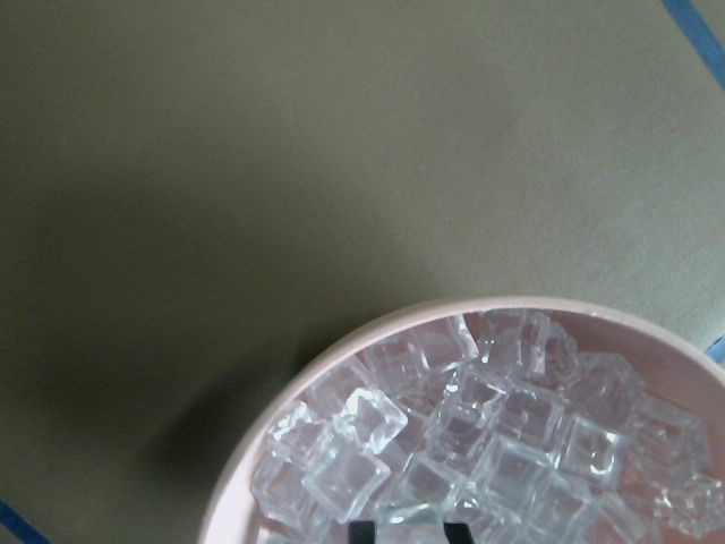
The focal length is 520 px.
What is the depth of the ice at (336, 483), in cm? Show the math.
Real size ≈ 2.4 cm
Opposite edges: (321, 503), (360, 453)
Apparent size = √((360 - 321)² + (503 - 453)²) = 63 px
Depth = focal length × real size / apparent size = 520 × 2.4 / 63 = 19.8 cm
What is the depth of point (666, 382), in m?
0.20
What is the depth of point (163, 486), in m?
0.27
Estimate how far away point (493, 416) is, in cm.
20.5
